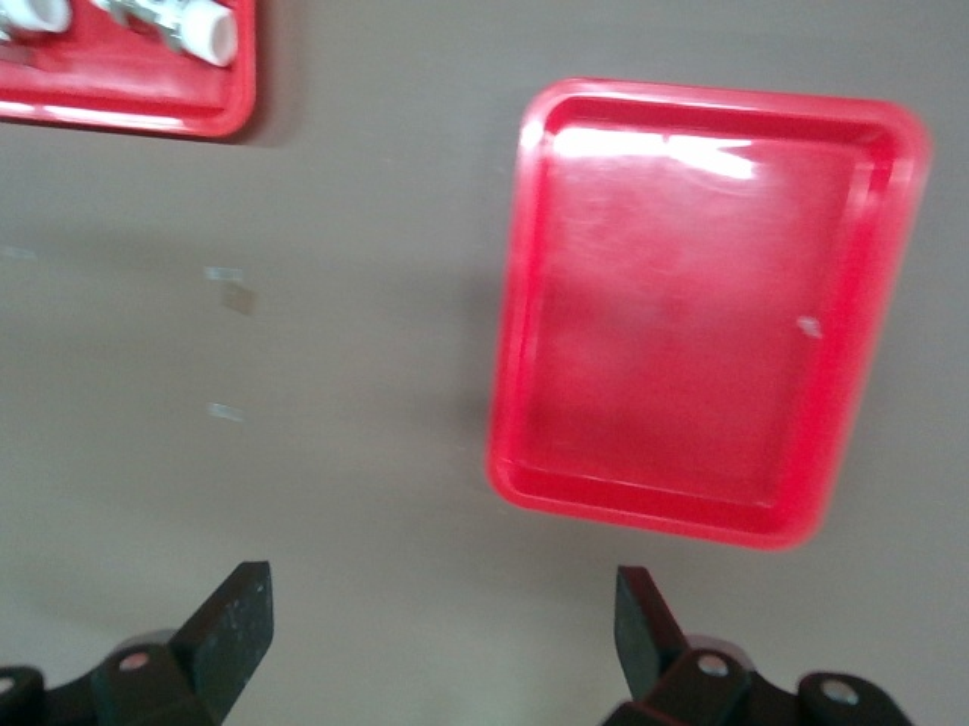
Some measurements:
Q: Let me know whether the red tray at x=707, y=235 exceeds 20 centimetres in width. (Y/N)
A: Y
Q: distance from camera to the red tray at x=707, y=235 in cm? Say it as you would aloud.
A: forty-four centimetres
